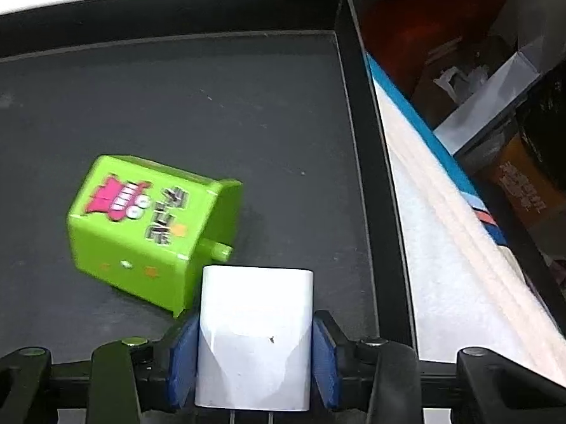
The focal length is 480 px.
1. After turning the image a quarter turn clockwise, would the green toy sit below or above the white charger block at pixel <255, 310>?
above
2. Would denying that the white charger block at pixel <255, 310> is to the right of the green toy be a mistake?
yes
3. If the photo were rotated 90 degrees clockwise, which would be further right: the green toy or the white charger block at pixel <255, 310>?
the green toy
